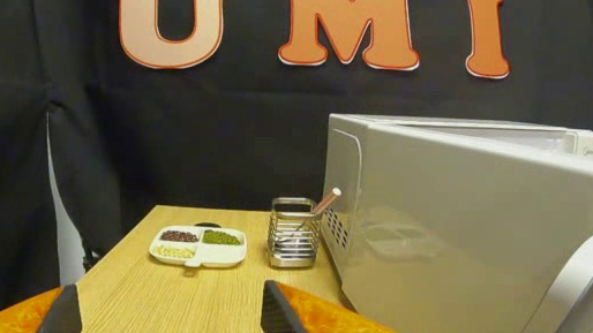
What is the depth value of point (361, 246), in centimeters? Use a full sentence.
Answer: Seen from the camera, point (361, 246) lies at a depth of 46.0 cm.
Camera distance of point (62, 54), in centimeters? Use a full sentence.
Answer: Point (62, 54) lies at roughly 83.1 cm from the camera.
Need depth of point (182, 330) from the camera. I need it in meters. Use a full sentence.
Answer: Point (182, 330) lies at roughly 0.366 m from the camera.
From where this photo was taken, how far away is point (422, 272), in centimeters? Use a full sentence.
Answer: The range from the camera to point (422, 272) is 32.0 cm.
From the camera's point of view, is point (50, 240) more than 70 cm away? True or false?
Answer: true
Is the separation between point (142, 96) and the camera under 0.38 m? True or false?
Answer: false
